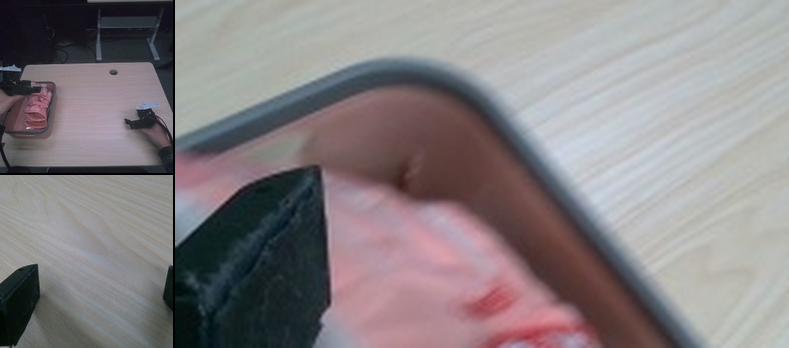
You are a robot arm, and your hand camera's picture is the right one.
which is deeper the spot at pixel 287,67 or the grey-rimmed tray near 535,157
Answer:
The spot at pixel 287,67 is the more distant one.
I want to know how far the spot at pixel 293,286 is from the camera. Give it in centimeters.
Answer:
About 8.6 centimeters from the camera.
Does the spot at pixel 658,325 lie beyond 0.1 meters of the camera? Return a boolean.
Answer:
true
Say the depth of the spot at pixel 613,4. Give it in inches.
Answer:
15.3 inches or so.
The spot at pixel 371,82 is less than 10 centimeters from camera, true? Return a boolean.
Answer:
false
